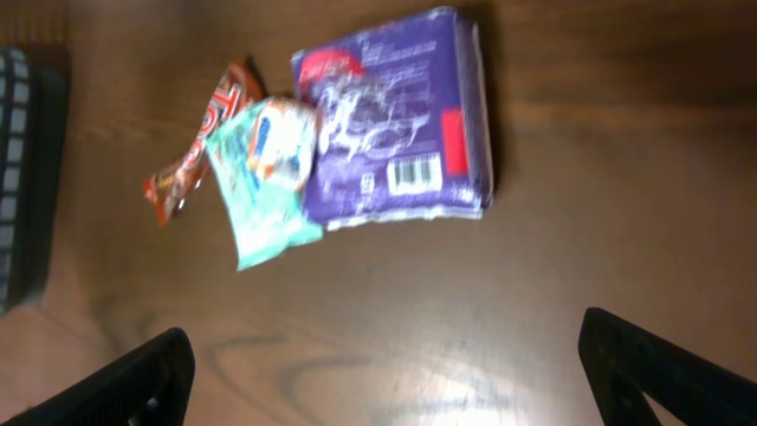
<question>Which side of the purple pack, right or left as the camera sees it, would you poke so that it slides farther from the teal packet at (261, 146)?</question>
<answer>Left.</answer>
<question>Would a person facing the camera see the teal packet at (261, 146) to the right of the purple pack?</question>
<answer>Yes.</answer>
